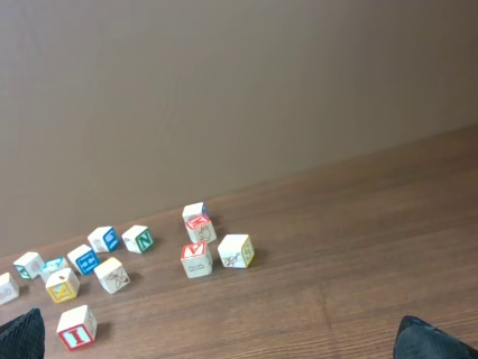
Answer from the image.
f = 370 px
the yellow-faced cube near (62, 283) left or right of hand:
left
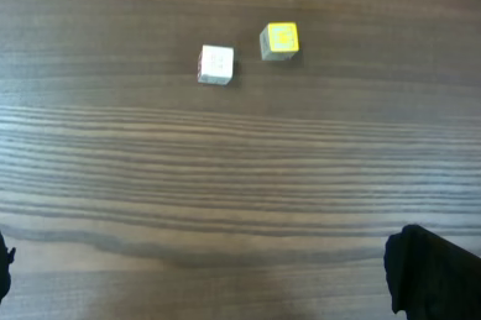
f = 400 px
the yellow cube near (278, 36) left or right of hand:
right
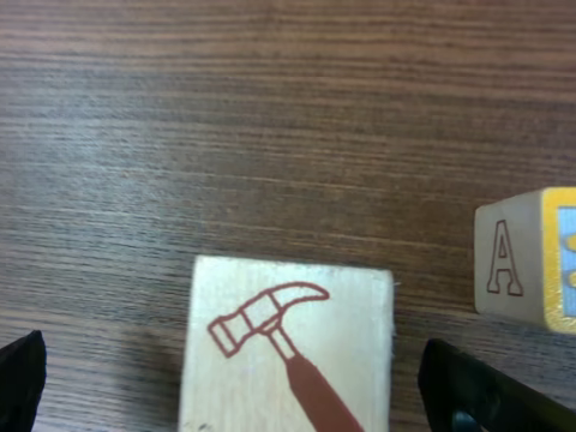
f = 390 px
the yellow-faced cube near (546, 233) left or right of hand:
right
